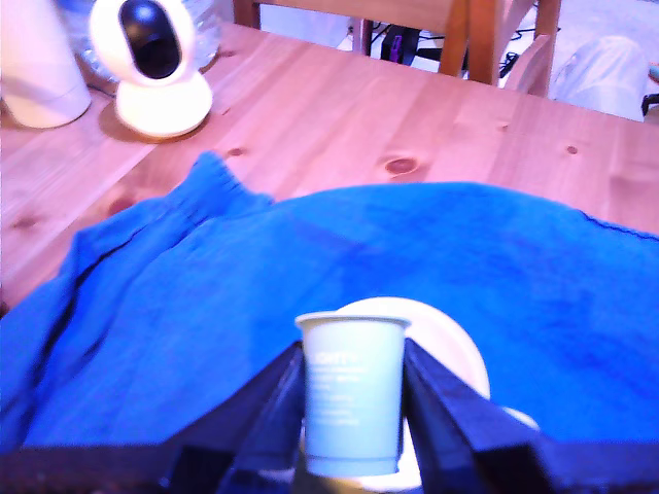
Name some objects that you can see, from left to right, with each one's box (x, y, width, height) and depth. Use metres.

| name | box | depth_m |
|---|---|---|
| blue cloth | [0, 153, 659, 298] | 0.269 |
| white cylindrical container | [0, 0, 91, 129] | 0.408 |
| clear plastic container | [57, 0, 163, 82] | 0.482 |
| white security camera | [90, 0, 122, 137] | 0.369 |
| wooden chair | [234, 0, 326, 96] | 0.489 |
| white plate | [335, 297, 155, 195] | 0.210 |

